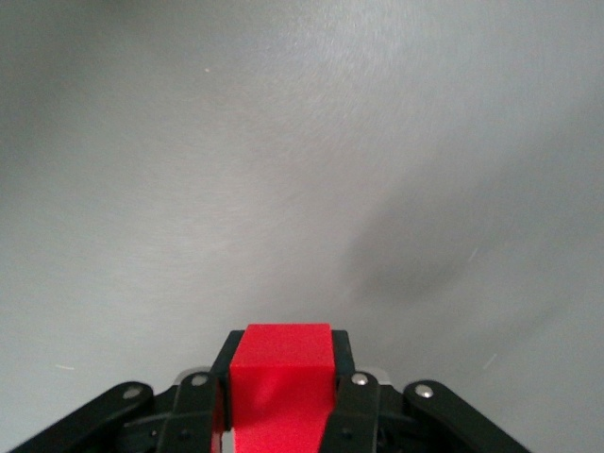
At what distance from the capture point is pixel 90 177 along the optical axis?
24.2cm

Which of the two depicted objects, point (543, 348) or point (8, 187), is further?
point (8, 187)

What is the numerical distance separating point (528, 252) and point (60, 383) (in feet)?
1.09

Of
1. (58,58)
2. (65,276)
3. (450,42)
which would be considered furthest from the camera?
(65,276)

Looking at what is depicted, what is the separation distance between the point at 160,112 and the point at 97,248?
4.04 inches

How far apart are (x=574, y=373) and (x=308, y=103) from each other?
22.8 centimetres

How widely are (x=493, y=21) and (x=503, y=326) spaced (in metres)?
0.17

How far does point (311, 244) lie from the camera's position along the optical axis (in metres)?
0.23

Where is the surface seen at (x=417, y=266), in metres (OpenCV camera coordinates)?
(0.069, 0.023, 0.221)

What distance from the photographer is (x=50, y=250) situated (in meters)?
0.25

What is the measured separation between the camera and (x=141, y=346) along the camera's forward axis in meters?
0.25

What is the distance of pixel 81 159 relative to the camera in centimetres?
24.1

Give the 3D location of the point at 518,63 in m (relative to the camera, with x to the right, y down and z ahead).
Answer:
(0.118, -0.091, 0.200)

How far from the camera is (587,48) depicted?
194 millimetres

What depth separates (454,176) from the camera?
21.2cm

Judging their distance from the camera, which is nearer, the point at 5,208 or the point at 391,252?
the point at 391,252

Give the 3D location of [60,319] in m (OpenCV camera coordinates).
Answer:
(-0.175, 0.066, 0.260)

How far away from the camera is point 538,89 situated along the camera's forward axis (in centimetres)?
20.0

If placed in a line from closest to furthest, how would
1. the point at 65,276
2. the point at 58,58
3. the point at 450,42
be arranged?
the point at 450,42 → the point at 58,58 → the point at 65,276

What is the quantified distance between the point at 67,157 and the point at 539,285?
1.016ft

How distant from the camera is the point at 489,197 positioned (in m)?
0.21

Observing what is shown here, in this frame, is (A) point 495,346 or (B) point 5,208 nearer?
(A) point 495,346

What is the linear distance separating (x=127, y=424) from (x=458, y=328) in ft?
0.62
